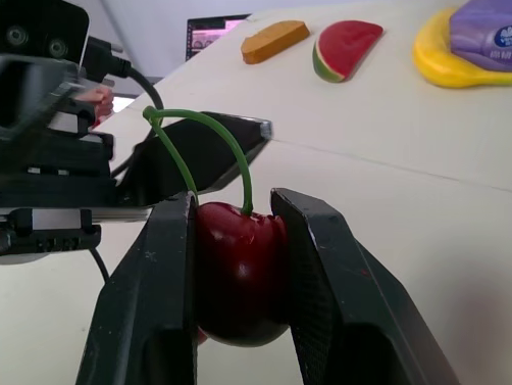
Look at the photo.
Input: Which is closest to the camera between the red watermelon wedge at column 344, row 47 and the dark red glossy cherry at column 241, row 274?
Output: The dark red glossy cherry
Input: Depth of the purple tissue pack at column 495, row 26 from the viewer, in m?
Output: 0.385 m
Input: Order the orange bread slice at column 275, row 41 and the open laptop at column 212, row 28 by distance to the camera: which is closest?
Output: The orange bread slice
Input: Checking: how far is the open laptop at column 212, row 28 from the purple tissue pack at column 495, row 26, in m?
Output: 0.778 m
Input: I want to know how far the yellow banana at column 437, row 55 is from the camera. I need it in m.
Output: 0.433 m
Input: What width must the gripper clear to close on the red watermelon wedge at column 344, row 47, in m?
Output: 0.067 m
